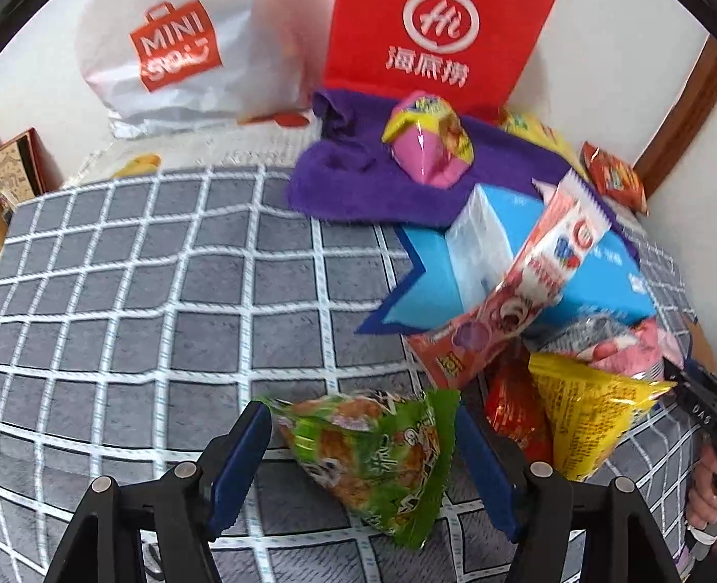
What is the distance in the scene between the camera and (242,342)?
0.15 meters

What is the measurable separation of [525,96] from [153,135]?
542 mm

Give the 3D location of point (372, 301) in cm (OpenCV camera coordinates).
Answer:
(0.8, 0.6, 17.9)

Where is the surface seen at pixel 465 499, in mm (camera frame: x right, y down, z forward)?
(50, 95, 117)

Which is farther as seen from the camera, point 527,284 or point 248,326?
point 248,326

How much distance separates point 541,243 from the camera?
0.12 meters

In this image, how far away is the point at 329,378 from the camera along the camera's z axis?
148 millimetres

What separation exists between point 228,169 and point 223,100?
0.13m

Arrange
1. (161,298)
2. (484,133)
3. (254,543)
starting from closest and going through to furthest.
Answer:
(254,543), (161,298), (484,133)

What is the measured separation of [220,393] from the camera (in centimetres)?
13.2

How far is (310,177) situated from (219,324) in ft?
0.35

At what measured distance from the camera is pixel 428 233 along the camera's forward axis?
22.4cm

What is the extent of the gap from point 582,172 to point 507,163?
18.7 cm

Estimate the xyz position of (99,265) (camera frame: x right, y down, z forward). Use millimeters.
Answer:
(-175, -24, 159)

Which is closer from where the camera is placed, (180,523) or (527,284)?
(180,523)

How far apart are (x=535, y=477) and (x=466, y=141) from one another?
300mm

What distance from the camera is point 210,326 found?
151 mm

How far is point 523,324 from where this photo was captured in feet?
0.42

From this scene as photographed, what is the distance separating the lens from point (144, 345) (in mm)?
137

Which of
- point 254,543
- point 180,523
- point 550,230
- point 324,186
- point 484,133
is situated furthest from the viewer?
point 484,133

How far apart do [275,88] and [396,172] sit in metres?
0.18

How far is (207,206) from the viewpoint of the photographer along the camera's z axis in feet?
0.66

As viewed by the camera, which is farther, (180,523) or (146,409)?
(146,409)
